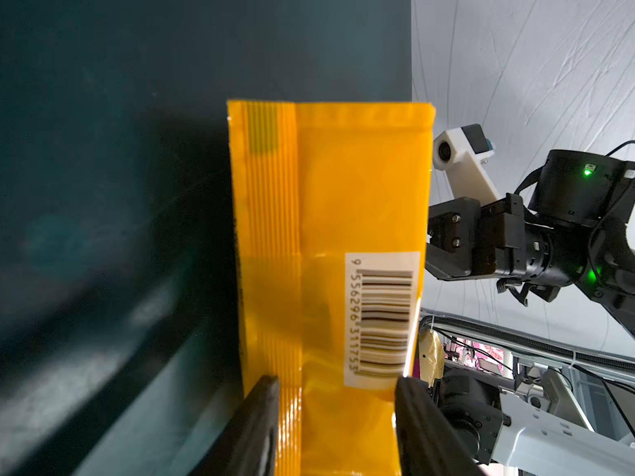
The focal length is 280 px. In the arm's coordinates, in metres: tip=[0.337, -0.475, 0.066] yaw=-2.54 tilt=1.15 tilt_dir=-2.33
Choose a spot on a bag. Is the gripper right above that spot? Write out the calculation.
Bag: at (345, 191)
Where the gripper would land: (339, 394)
Offset right in the picture ≈ 0.003 m
Offset up in the picture ≈ 0.065 m
Picture right, in the arm's axes = (cos(yaw), sin(yaw)) = (cos(-2.54), sin(-2.54)) = (-0.824, -0.566)
Picture up, in the arm's axes = (-sin(yaw), cos(yaw)) = (0.566, -0.824)
Move = offset right · picture right + offset up · picture up = 0.003 · (-0.824, -0.566) + 0.065 · (0.566, -0.824) = (0.034, -0.055) m
New position = tip + move = (0.337, -0.475) + (0.034, -0.055) = (0.371, -0.530) m
Distance to move = √(0.034² + (-0.055)²) = 0.065 m
Lined up (within 0.02 m)? 0.065 ≥ 0.02, so no
